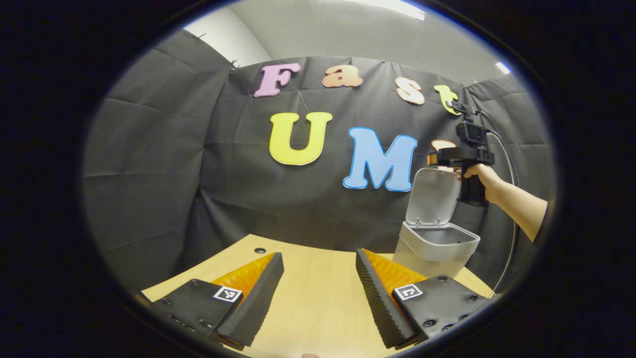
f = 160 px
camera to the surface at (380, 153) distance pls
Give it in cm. 72.2 cm
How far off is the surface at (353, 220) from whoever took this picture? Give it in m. 0.755 m
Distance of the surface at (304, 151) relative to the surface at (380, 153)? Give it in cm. 37.5 cm
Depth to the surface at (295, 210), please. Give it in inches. 30.8 in
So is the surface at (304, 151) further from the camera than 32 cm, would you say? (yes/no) Yes
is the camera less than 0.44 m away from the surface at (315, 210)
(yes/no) No
